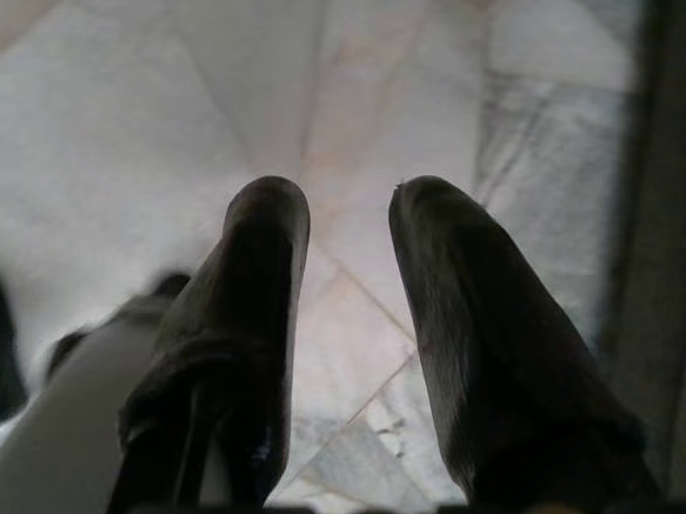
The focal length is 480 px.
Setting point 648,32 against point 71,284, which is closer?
point 71,284

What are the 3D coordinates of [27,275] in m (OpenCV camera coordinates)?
(-0.388, 0.023, 0.575)

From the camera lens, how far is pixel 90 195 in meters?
0.59

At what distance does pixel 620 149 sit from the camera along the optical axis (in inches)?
29.83

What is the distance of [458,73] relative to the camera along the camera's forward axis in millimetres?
676

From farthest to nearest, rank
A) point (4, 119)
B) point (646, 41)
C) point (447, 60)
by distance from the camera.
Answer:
point (646, 41) → point (447, 60) → point (4, 119)

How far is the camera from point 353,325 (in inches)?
26.80

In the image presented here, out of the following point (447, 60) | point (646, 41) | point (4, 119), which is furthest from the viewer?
point (646, 41)

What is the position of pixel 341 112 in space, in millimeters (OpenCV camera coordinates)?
(-2, -198, 647)

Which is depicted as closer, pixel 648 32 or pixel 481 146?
pixel 481 146

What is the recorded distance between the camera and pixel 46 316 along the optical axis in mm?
582

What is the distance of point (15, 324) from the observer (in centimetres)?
57.7

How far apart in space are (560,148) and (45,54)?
71.8 cm

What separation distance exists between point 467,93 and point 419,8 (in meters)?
0.14

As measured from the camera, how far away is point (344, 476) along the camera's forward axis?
69.9 cm

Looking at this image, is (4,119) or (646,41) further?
(646,41)

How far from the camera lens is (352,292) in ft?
2.21

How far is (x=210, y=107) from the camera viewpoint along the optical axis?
24.01 inches

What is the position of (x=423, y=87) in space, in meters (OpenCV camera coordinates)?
(0.112, -0.239, 0.667)

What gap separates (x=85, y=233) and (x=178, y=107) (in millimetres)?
198

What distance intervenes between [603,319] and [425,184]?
793 mm

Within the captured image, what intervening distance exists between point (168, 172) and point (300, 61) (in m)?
0.23

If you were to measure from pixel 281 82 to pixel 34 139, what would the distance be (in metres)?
0.31
